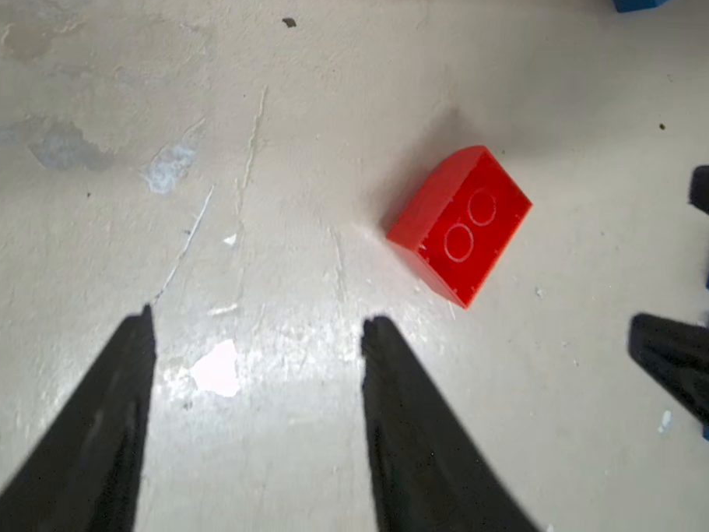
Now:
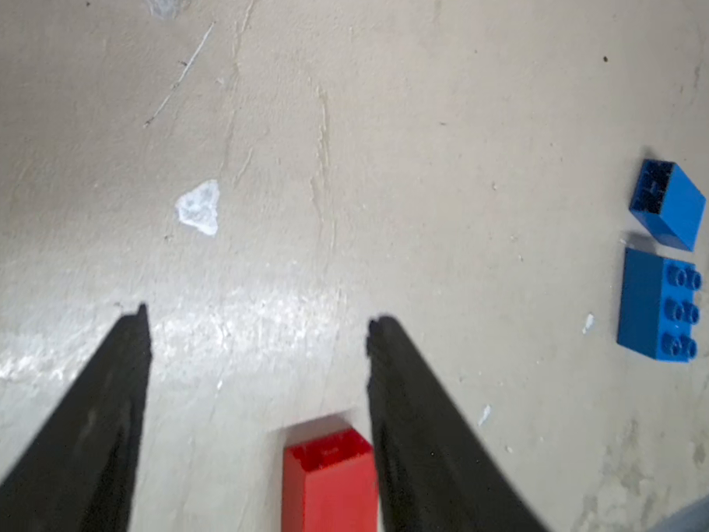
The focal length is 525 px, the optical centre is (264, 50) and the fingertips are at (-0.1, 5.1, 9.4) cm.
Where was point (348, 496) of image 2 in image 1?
out of view
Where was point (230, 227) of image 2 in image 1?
[249, 386]
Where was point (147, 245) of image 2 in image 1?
[167, 416]
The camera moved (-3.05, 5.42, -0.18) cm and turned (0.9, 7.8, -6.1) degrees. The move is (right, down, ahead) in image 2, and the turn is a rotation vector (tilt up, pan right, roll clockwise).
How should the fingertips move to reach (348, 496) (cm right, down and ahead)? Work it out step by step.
In image 1: out of view, so can't triangulate
Depth by eye ≈ 18.1 cm
Right of the camera ≈ 2.9 cm
Down from the camera ≈ 14.4 cm
From the fingertips = (right, down, depth) - fingertips = (2.9, 14.4, 18.1) - (-0.1, 5.1, 9.4) = (3.0, 9.3, 8.7) cm
Between the fingers? no
